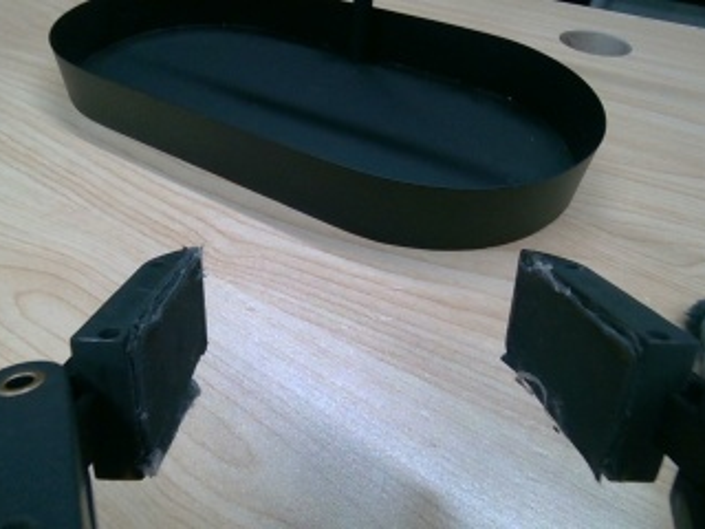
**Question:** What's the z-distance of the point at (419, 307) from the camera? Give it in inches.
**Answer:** About 6.6in.

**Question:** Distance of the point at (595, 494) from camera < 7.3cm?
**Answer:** No.

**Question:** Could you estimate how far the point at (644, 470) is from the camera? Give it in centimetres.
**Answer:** About 7.5cm.

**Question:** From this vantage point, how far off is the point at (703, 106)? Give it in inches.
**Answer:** About 11.7in.

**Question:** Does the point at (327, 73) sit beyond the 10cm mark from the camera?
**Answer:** Yes.

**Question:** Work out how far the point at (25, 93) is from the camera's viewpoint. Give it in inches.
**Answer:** About 10.1in.

